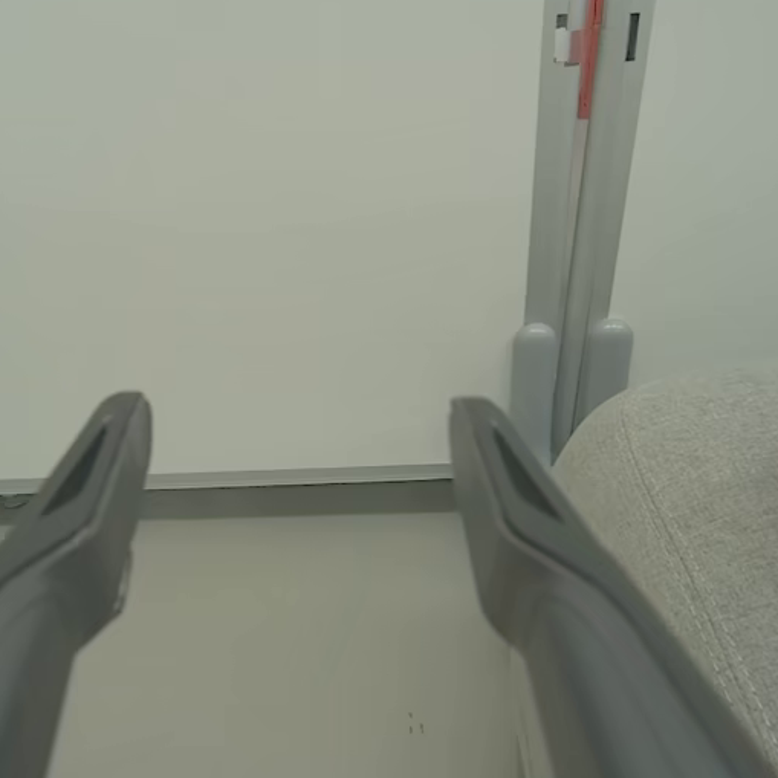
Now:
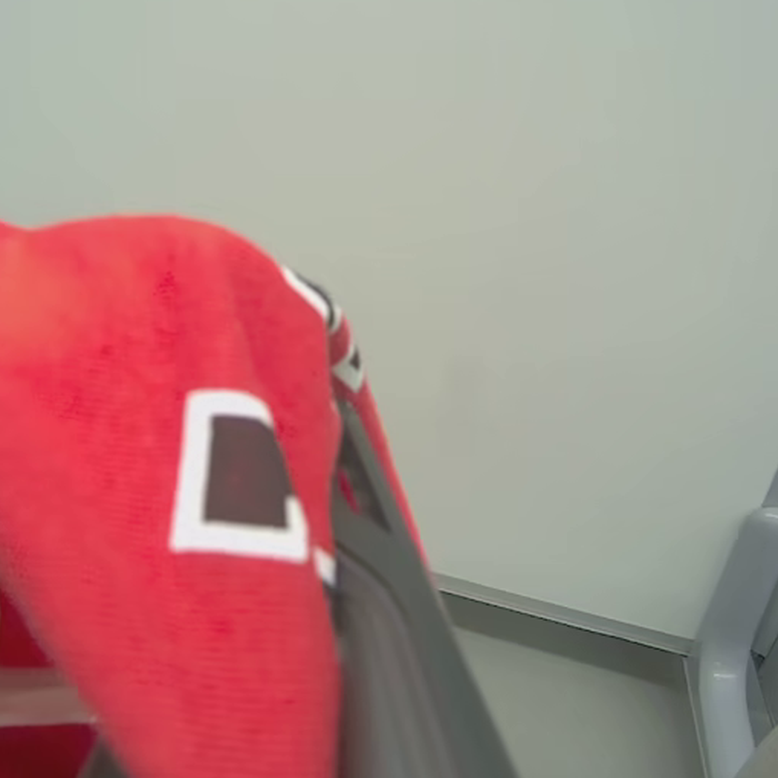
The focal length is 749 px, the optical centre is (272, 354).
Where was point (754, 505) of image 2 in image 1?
[518, 325]
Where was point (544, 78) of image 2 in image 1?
out of view
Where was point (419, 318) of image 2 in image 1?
[189, 234]
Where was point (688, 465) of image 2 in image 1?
[456, 305]
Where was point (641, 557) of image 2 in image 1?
[443, 399]
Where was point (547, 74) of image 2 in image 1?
out of view
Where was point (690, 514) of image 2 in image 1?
[470, 348]
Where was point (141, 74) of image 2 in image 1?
out of view
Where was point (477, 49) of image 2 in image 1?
out of view
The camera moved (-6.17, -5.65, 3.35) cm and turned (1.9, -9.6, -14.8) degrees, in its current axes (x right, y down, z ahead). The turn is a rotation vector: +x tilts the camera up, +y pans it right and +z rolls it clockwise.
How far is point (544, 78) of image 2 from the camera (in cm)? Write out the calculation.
Match in image 1: out of view, so can't triangulate
Depth: about 54.5 cm
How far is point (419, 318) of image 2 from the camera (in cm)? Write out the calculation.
Match in image 1: (189, 234)
Lens distortion: small
Without the rotation = (189, 234) rotated by (-1.9, 9.6, 14.8) degrees = (344, 258)
Disparity in x = 344 - 419 = -75 px
Pixels from centre = 344 - 272 = 72 px
Depth = (focal length * move right - pixels from centre * move ahead) / disparity = (749 * (-6.17) - 72 * 3.35) / (-75) = (-4621.33 - 241.2) / (-75) = -4862.53 / (-75) = 64.8 cm
